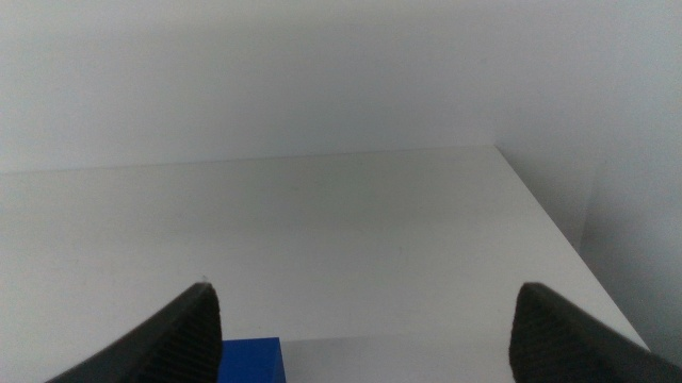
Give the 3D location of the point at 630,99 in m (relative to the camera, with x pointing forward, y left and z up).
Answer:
(0.580, -0.356, 0.114)

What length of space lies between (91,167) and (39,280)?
0.257m

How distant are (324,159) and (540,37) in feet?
0.986

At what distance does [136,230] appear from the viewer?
1.633 feet

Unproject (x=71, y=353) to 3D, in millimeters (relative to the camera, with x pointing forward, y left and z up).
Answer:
(346, 187, -115)

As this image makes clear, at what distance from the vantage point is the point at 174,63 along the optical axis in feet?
1.919

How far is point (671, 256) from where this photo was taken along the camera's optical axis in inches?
20.65

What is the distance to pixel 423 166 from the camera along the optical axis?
23.53 inches

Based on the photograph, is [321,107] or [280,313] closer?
[280,313]

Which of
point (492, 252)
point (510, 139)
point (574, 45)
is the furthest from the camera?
point (510, 139)

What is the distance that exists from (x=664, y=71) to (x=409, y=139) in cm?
28.8

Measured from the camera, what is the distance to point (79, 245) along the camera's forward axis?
18.80 inches

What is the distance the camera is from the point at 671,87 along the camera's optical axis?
511mm

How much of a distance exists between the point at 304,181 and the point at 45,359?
32.0 cm

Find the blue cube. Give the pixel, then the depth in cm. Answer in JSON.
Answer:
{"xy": [250, 362], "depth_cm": 27.4}

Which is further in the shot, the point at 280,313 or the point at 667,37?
the point at 667,37

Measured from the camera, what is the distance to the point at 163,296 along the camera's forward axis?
15.69 inches

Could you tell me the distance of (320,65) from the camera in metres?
0.589
